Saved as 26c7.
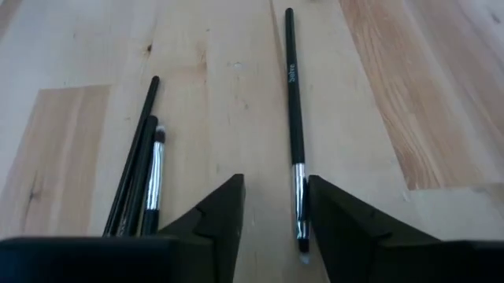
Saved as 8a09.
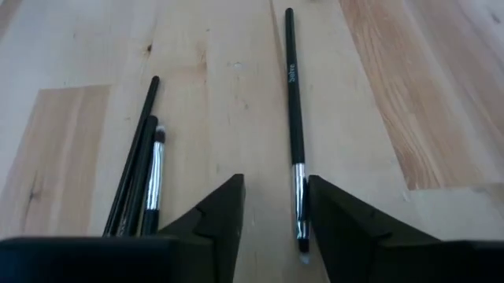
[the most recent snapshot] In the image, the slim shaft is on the left.
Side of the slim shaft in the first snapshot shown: left.
